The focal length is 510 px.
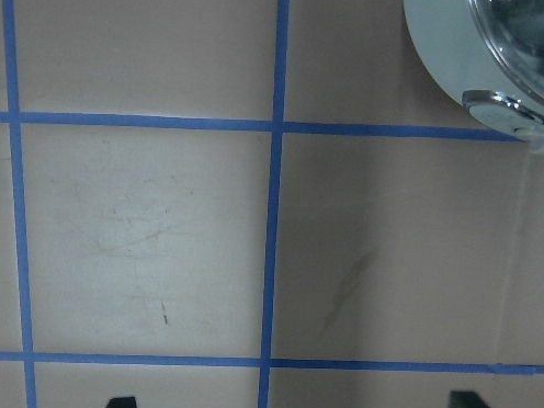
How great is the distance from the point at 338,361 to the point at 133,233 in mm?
246

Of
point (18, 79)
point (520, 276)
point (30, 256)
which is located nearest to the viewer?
point (18, 79)

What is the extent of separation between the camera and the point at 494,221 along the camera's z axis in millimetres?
501

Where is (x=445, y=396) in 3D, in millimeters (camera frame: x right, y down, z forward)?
(183, 203, 536)

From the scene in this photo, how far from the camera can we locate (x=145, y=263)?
1.608ft

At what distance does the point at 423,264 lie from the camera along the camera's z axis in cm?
50.6

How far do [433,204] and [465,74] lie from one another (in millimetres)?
147

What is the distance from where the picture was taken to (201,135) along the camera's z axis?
0.470 metres

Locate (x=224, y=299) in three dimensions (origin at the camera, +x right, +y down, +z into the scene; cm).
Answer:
(-4.8, 9.6, 50.2)

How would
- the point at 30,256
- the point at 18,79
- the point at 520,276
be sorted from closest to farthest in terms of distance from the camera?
the point at 18,79 < the point at 30,256 < the point at 520,276

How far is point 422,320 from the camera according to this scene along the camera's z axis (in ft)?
1.698

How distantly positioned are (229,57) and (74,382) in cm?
36.0

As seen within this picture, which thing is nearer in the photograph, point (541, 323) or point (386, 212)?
point (386, 212)

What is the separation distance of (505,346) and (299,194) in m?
0.268

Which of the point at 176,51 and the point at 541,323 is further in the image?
the point at 541,323

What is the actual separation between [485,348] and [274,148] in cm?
30.0

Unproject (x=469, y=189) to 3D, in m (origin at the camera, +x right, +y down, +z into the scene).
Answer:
(0.189, -0.014, 0.494)

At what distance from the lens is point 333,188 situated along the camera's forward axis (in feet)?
1.595

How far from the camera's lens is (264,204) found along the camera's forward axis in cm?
48.6

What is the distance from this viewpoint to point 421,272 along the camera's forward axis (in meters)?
0.507

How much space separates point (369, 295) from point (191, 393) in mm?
210

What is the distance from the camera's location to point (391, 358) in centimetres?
52.4

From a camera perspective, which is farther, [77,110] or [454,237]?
[454,237]
